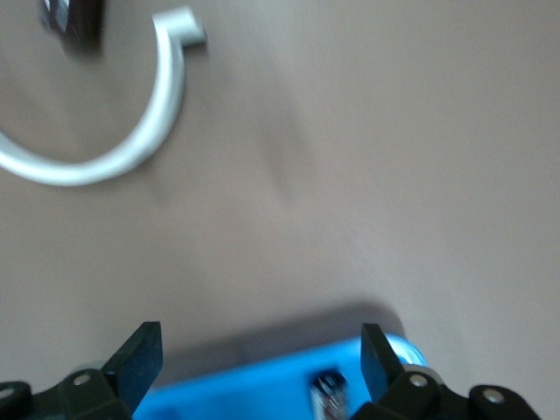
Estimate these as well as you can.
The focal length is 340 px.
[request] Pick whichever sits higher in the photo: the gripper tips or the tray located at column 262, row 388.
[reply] The gripper tips.
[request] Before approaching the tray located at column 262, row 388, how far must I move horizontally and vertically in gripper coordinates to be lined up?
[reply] 0.8 cm left and 10.0 cm down.
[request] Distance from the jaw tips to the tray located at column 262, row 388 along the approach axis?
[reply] 12.0 cm.
